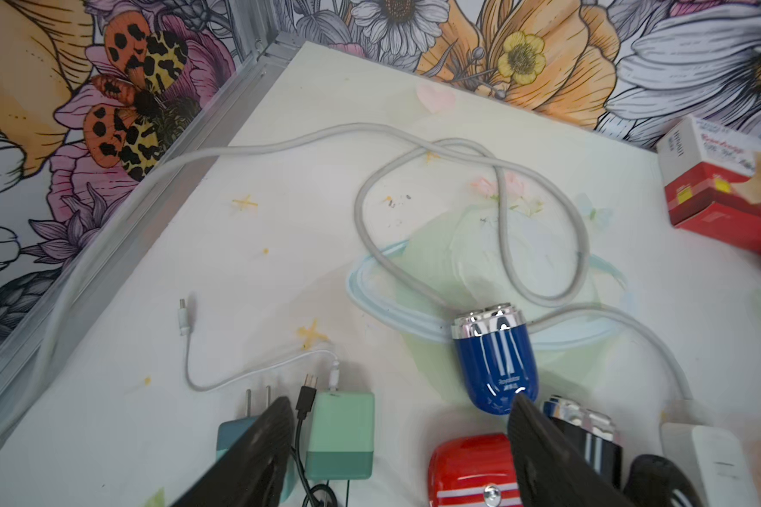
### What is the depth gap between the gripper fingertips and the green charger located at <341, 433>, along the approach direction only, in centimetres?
5.1

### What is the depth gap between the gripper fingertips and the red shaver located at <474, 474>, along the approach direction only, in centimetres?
3.9

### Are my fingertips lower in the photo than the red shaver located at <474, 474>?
no

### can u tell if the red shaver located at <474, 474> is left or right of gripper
right

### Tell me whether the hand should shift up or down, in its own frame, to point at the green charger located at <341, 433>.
down

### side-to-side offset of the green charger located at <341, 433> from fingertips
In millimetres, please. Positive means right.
-39

